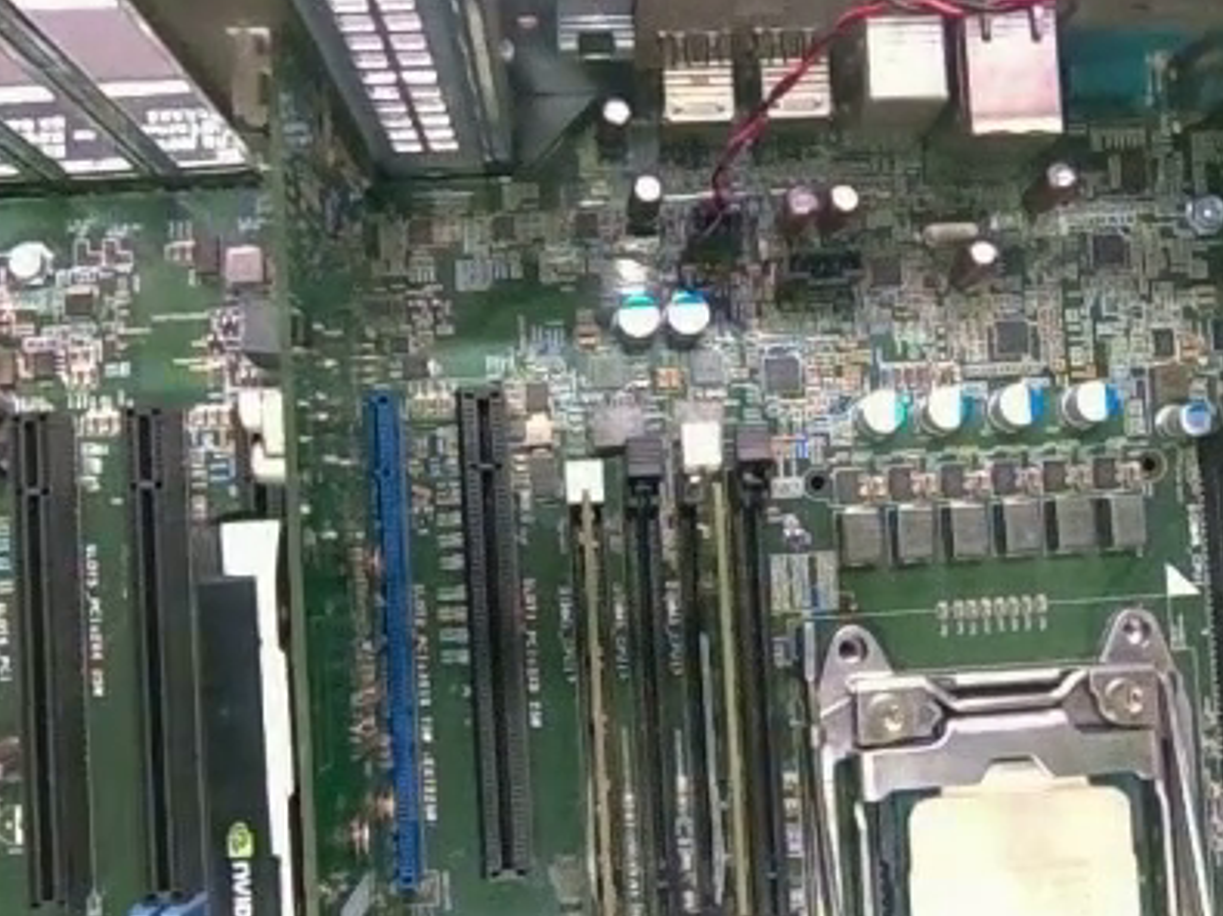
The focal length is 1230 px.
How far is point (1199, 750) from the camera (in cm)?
23.8
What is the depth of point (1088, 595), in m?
0.239
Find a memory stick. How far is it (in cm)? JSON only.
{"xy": [710, 704], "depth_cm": 23.1}
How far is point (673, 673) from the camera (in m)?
0.231
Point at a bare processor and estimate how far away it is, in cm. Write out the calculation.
Pixel: (1007, 889)
Opposite edges: (908, 895), (1140, 895)
Size in the image = 1140 - 908 = 232 px
Real size ≈ 4.4 cm
Depth = focal length · real size / size in the image = 1230 · 4.4 / 232 = 23.3 cm
